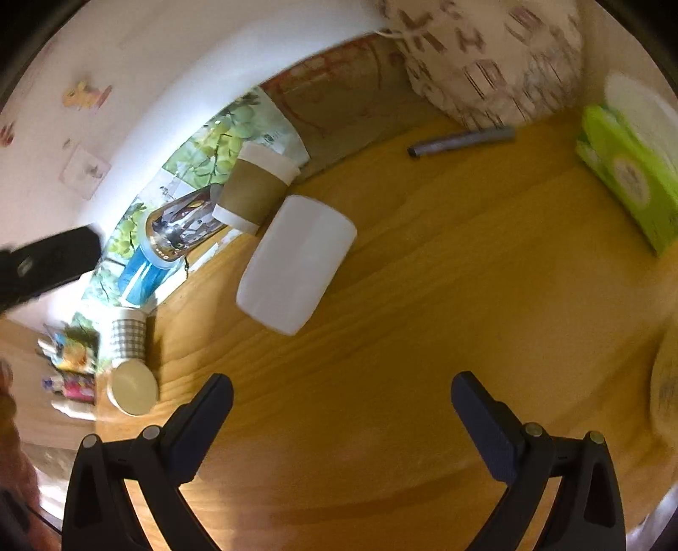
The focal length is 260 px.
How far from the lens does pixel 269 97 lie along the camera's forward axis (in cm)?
22.0

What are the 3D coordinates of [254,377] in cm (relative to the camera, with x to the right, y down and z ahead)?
(-7.7, 6.9, 21.1)

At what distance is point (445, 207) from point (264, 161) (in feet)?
0.539

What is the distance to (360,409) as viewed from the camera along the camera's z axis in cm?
16.9

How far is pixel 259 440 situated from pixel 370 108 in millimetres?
378

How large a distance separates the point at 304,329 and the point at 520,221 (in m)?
0.191

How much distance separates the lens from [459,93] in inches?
6.62

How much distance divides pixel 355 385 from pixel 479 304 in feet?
0.333

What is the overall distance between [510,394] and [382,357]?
0.091 m

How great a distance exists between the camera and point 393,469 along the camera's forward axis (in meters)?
0.146

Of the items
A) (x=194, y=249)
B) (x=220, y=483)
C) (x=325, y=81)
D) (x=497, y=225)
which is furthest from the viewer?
(x=194, y=249)

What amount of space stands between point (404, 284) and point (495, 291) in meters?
0.066

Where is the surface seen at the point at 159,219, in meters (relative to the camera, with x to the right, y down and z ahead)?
(-0.219, -0.094, 0.247)

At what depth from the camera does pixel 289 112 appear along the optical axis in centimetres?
25.0

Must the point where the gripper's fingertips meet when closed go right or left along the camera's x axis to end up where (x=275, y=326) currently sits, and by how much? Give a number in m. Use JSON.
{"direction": "left", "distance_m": 0.046}

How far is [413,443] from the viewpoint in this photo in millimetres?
148

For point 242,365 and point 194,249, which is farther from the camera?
point 194,249

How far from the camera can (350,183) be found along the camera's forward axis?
0.234 m

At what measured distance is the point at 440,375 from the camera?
0.510ft

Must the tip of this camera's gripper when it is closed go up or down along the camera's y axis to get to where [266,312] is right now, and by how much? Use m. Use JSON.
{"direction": "up", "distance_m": 0.027}

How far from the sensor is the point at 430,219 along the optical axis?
191 millimetres

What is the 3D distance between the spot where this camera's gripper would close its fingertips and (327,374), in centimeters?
6.1

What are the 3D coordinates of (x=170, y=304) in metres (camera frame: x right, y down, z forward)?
(-0.237, 0.009, 0.303)

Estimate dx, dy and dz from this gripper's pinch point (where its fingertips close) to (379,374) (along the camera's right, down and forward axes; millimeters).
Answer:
(23, 15, 42)

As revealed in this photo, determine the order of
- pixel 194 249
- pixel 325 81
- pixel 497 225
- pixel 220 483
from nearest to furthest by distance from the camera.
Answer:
pixel 497 225 < pixel 220 483 < pixel 325 81 < pixel 194 249

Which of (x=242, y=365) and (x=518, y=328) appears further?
(x=242, y=365)

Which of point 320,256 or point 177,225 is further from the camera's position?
point 177,225
